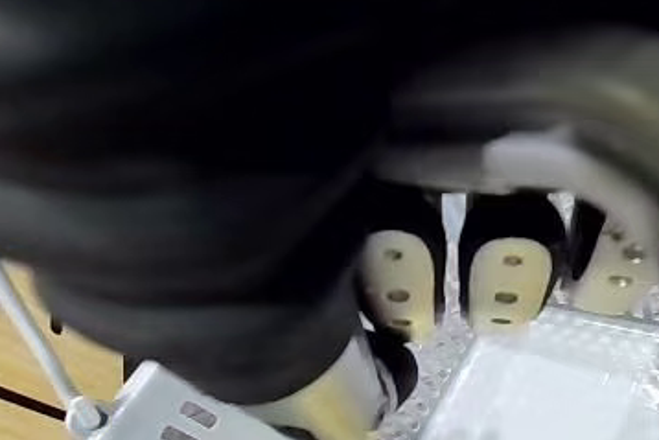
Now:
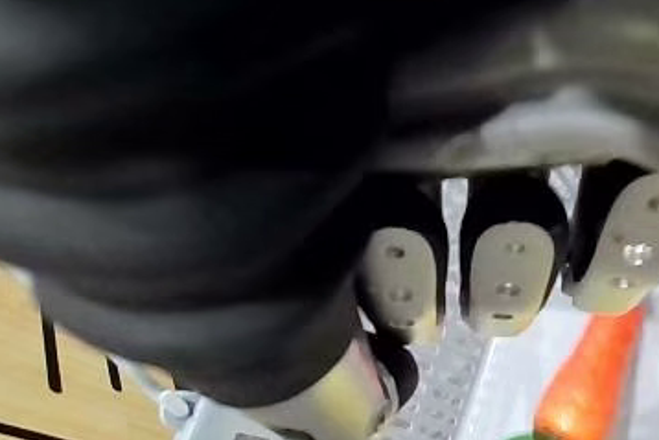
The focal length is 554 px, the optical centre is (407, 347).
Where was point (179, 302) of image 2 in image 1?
on the gripper
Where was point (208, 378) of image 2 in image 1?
on the gripper
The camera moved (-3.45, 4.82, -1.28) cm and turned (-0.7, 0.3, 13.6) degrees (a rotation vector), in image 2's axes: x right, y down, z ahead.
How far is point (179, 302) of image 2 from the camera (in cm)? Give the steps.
In image 1: it moves with the camera, so can't triangulate
Depth ≈ 6.2 cm
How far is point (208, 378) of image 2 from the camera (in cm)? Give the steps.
In image 1: it moves with the camera, so can't triangulate
Depth ≈ 7.6 cm
